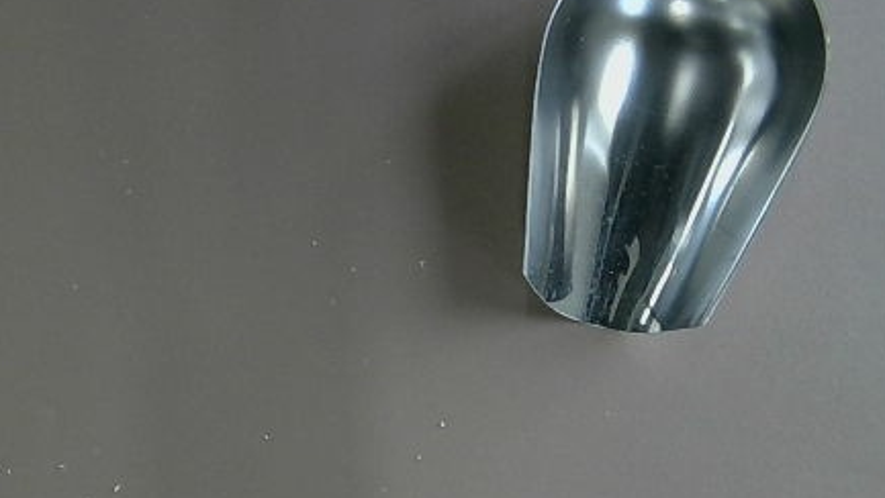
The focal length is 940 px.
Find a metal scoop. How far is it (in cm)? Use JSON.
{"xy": [683, 50], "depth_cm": 34.4}
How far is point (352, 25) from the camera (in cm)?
37.3
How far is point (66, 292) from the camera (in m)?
0.38
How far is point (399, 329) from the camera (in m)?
0.37
